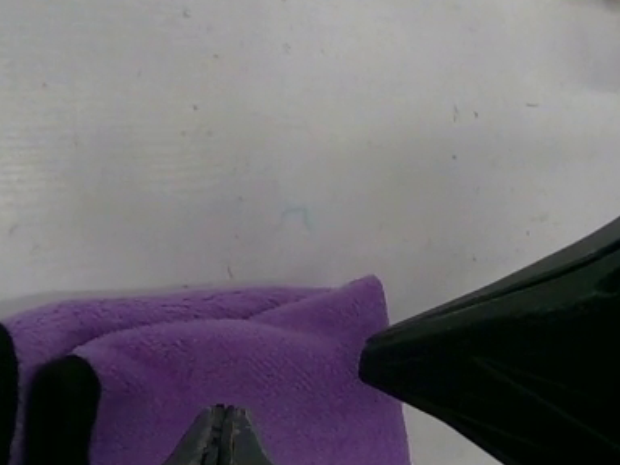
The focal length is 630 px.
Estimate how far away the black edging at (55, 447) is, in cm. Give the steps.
Actual size ≈ 1.7 cm
Edge pixels: (25, 445), (87, 451)
Apparent size = √((87 - 25)² + (451 - 445)²) = 62 px
Distance = focal length · actual size / apparent size = 630 · 1.7 / 62 = 17.3 cm
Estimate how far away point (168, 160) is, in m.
0.207
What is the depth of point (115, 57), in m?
0.196
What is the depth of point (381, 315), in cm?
23.3
